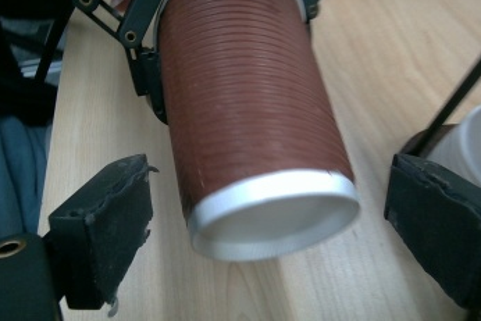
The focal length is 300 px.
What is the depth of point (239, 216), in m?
0.092
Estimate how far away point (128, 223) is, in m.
0.078
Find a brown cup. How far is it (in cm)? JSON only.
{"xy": [263, 167], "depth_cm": 9.1}
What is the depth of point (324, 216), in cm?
10.6
